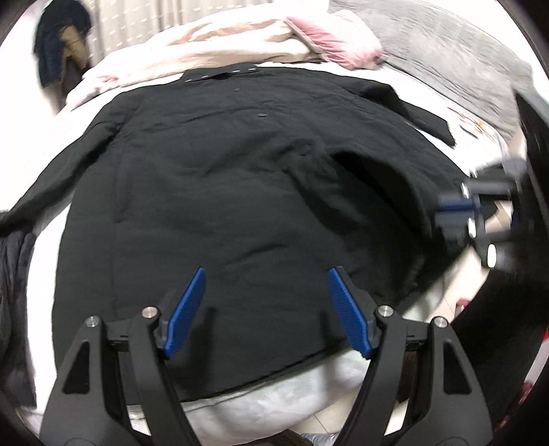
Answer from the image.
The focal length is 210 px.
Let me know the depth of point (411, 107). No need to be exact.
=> 0.41m
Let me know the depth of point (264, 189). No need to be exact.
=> 0.20m
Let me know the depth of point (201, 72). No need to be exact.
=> 0.46m
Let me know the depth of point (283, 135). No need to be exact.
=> 0.25m
